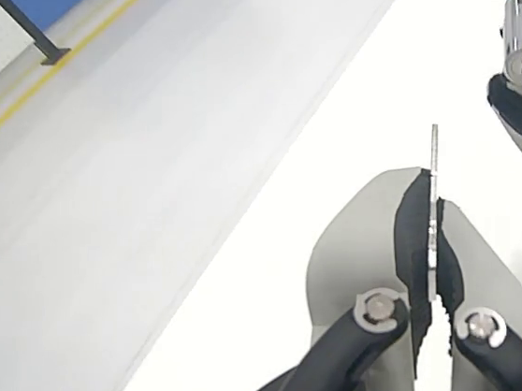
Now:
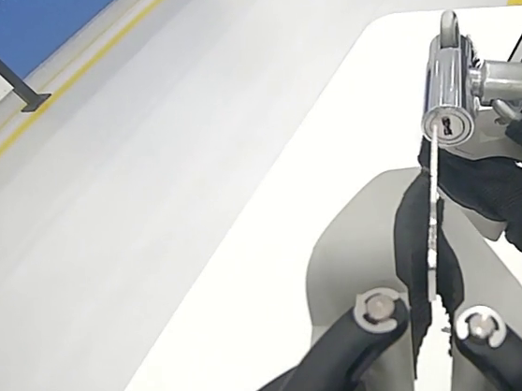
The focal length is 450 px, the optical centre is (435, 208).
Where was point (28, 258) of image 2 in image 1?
[49, 208]
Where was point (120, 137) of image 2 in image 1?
[140, 95]
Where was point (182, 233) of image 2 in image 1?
[202, 190]
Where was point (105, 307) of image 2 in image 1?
[125, 257]
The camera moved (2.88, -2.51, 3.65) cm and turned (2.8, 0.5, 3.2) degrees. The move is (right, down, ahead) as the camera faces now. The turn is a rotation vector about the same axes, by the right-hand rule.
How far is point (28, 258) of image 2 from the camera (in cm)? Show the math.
In image 1: (49, 208)
Lens distortion: too large to triangulate
Estimated depth ~ 158.1 cm
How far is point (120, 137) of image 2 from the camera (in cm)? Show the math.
In image 1: (140, 95)
Lens distortion: too large to triangulate
Estimated depth ~ 190.9 cm
